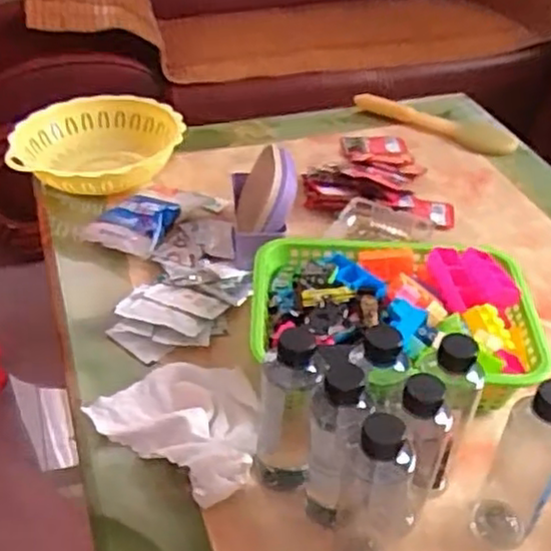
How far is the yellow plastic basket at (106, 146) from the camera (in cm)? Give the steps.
Edges: (7, 138), (183, 138)
Actual size ≈ 26.4 cm
Size in the image = 183 - 7 = 176 px
Focal length ≈ 720 px
Distance = focal length * actual size / size in the image = 720 * 26.4 / 176 = 108.0 cm
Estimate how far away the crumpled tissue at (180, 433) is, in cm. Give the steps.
Edges: (81, 408), (258, 408)
Actual size ≈ 17.9 cm
Size in the image = 258 - 81 = 177 px
Distance = focal length * actual size / size in the image = 720 * 17.9 / 177 = 72.8 cm
